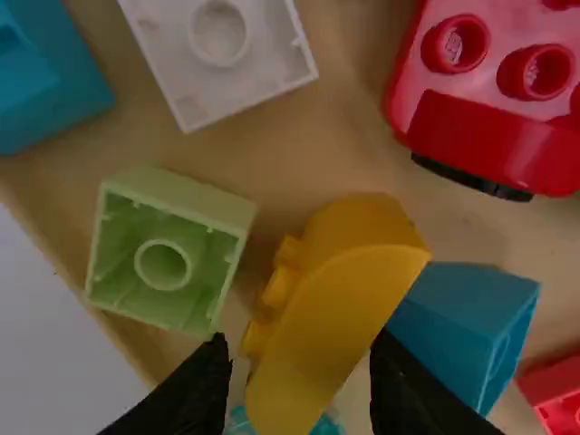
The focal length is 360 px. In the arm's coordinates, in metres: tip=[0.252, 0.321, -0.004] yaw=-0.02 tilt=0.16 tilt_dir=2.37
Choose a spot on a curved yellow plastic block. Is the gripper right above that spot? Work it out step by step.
Curved yellow plastic block: pixel (335, 336)
Going straight down, the gripper lands at: (299, 349)
Offset right in the image: about 0.010 m
Offset up in the image: about 0.015 m
Image right, in the arm's axes = (cos(yaw), sin(yaw)) = (cos(-0.02), sin(-0.02)) = (1.000, -0.020)
Image up, in the arm's axes = (-sin(yaw), cos(yaw)) = (0.020, 1.000)
Move = offset right * image right + offset up * image up = 0.010 * (1.000, -0.020) + 0.015 * (0.020, 1.000) = (0.010, 0.015) m
Target = tip + move = (0.252, 0.321) + (0.010, 0.015) = (0.262, 0.336) m
Length of the move = sqrt(0.010^2 + 0.015^2) = 0.018 m
Lined up (within 0.02 m)? 0.018 < 0.02, so yes
